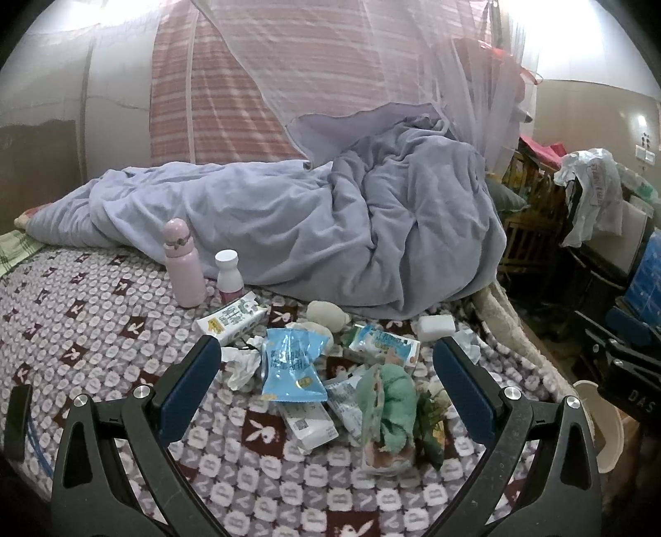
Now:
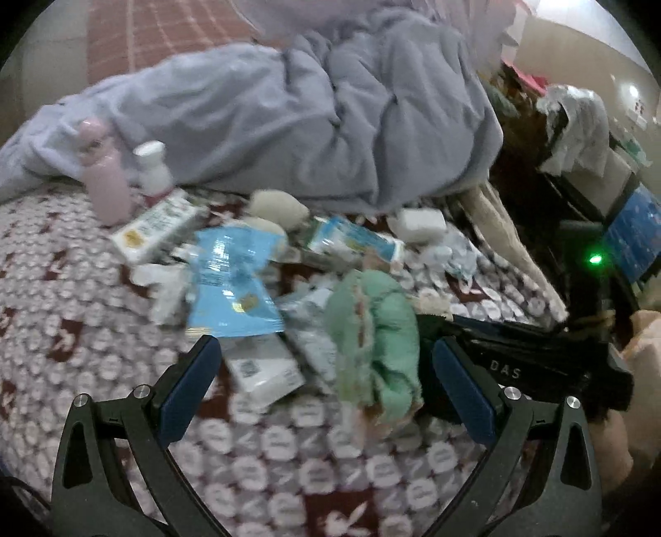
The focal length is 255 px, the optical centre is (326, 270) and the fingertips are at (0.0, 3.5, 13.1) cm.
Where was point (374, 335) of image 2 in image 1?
[384, 401]
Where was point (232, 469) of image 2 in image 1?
[278, 489]
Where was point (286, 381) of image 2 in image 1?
[325, 434]
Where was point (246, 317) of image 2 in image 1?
[301, 390]
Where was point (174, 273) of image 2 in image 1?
[248, 356]
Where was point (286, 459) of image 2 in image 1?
[319, 486]
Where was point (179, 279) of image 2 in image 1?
[252, 361]
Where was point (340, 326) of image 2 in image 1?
[364, 398]
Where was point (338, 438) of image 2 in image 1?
[358, 475]
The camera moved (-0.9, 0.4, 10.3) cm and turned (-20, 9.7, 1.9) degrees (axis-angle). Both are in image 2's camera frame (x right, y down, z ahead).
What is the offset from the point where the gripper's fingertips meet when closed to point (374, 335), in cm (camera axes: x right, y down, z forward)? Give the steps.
In image 1: (384, 401)
Lens distortion: too large to triangulate
Depth ~ 13.3 cm
Right of the camera = (x - centre x) * depth / focal length = (374 - 326) * 13.3 / 255 = 2.5 cm
Down from the camera = (y - centre y) * depth / focal length = (335 - 270) * 13.3 / 255 = 3.4 cm
Offset = (right, down, depth) - fingertips = (2.5, 3.4, 13.3) - (0.0, 3.5, 13.1) = (2.5, -0.1, 0.2) cm
Would closing now pinch that exact spot? maybe
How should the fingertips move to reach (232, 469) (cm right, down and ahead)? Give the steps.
In image 1: (278, 489)
Lens distortion: too large to triangulate
Depth ~ 13.3 cm
Right of the camera ~ -6.8 cm
Down from the camera ~ 14.5 cm
Offset = (right, down, depth) - fingertips = (-6.8, 14.5, 13.3) - (0.0, 3.5, 13.1) = (-6.8, 11.0, 0.2) cm
Would closing now pinch that exact spot? no
